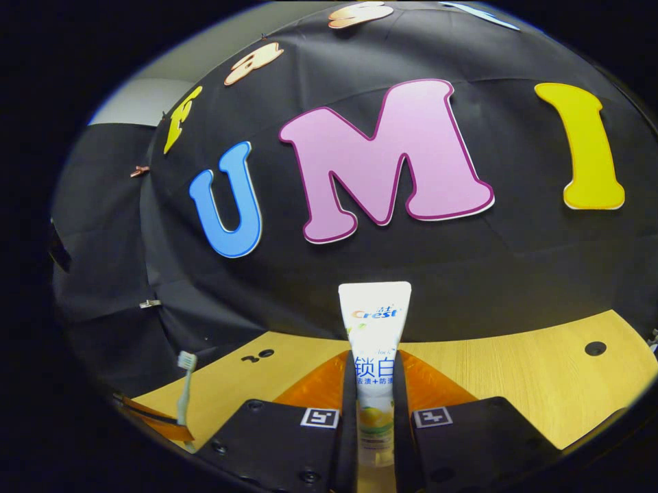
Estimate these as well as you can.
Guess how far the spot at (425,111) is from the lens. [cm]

28.7 cm

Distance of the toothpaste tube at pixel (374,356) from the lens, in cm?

11.5 cm

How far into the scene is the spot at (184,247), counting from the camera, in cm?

72.3 cm

